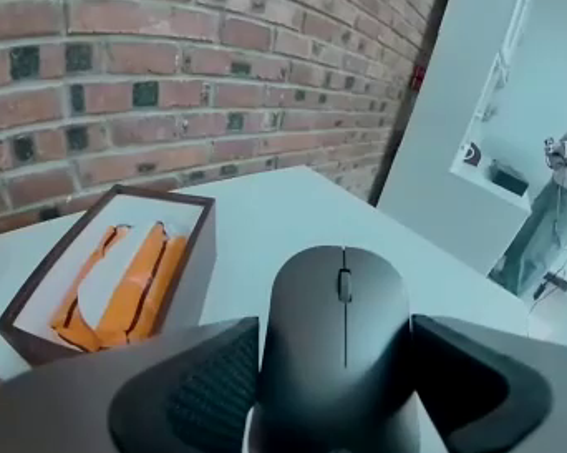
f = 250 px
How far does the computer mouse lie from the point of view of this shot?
8.1 centimetres.
